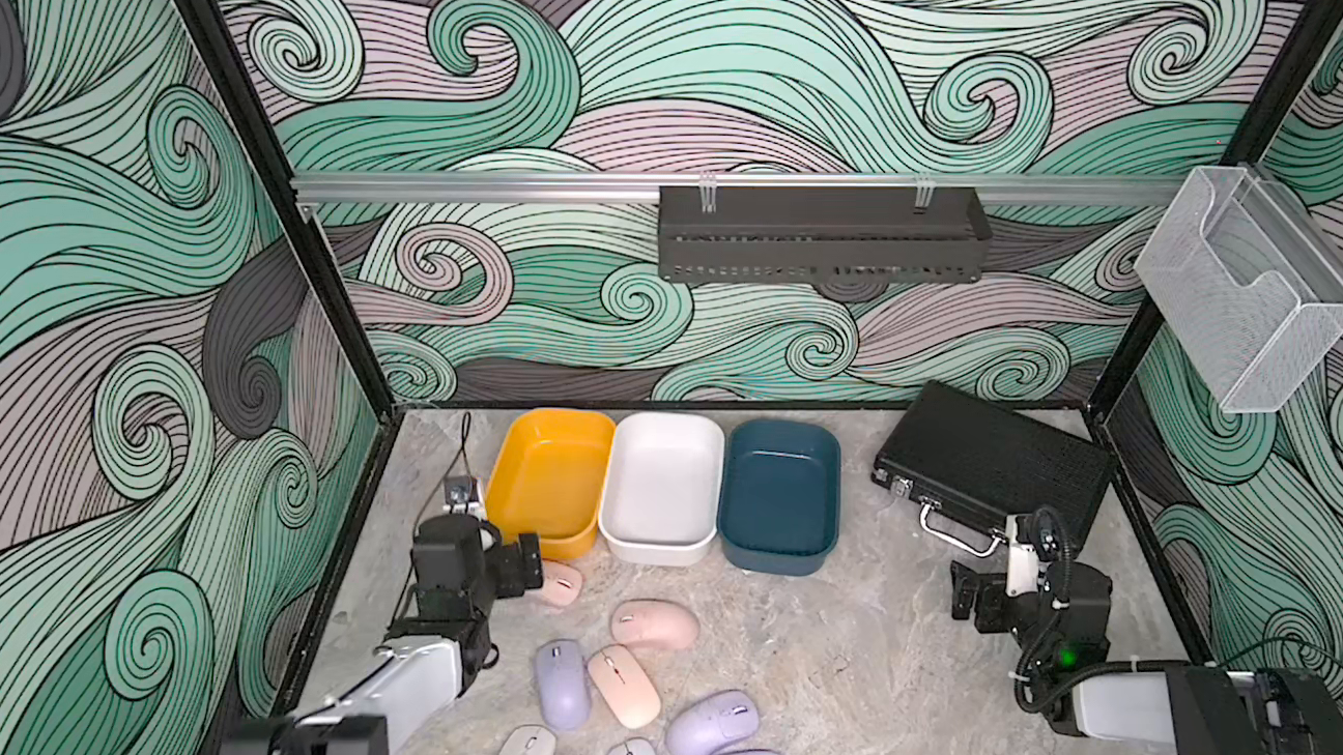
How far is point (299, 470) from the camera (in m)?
1.039
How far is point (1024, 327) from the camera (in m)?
1.181
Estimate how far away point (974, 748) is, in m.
0.875
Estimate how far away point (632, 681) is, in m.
0.915
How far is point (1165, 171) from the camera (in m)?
0.976
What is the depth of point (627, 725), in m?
0.890
